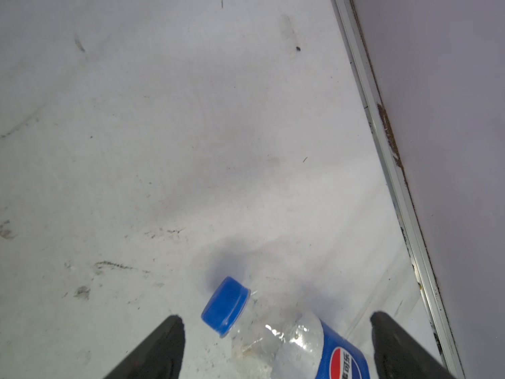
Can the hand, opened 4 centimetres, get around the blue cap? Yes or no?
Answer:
Yes
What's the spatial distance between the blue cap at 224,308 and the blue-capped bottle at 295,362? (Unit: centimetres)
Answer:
About 5.6 centimetres
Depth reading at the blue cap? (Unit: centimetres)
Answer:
About 14.2 centimetres
